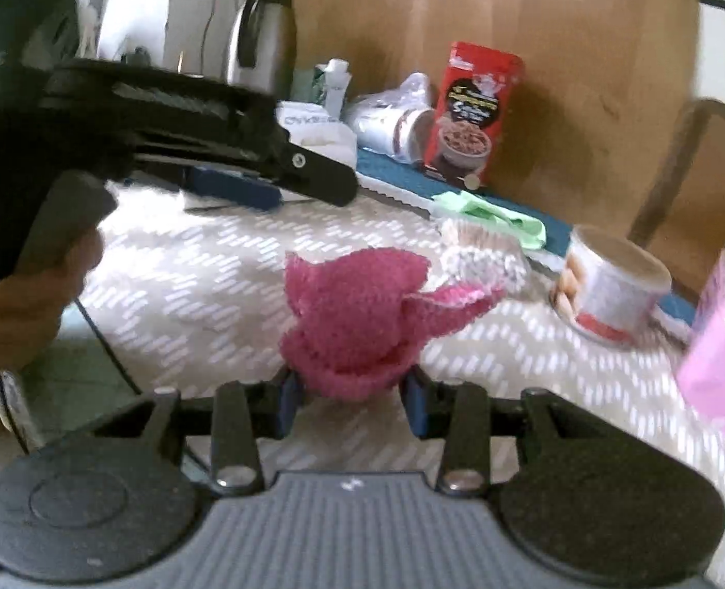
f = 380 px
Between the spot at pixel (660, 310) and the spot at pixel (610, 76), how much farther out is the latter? 10.2 cm
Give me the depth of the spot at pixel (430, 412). 9.0 cm
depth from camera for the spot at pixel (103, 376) 13.7 cm
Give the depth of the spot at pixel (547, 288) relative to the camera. 26.8 cm
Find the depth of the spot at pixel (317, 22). 55.9 cm
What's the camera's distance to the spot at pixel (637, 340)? 22.6 cm
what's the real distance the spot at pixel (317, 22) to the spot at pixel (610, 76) 50.4 cm
